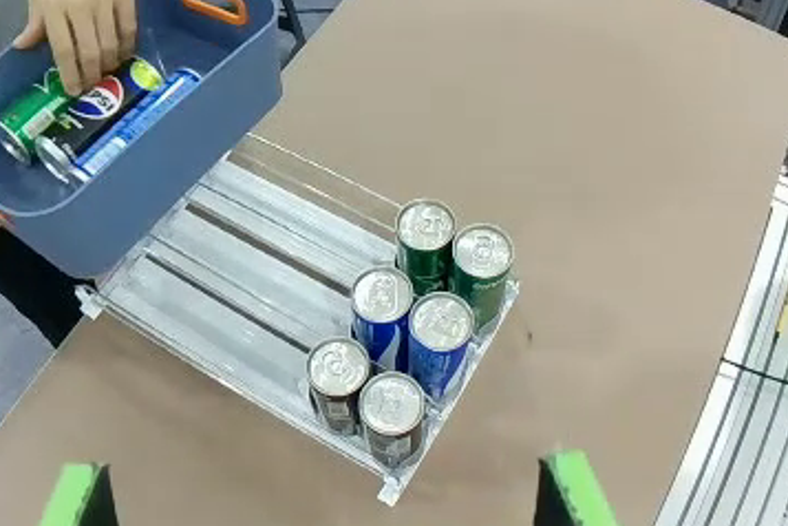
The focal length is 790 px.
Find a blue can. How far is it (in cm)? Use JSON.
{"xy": [440, 323], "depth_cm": 62.2}
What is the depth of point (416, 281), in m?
0.701
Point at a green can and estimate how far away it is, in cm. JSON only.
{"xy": [484, 253], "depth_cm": 65.2}
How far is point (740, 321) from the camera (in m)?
0.890
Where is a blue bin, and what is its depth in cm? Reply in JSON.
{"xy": [204, 20], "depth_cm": 71.7}
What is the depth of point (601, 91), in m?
0.913
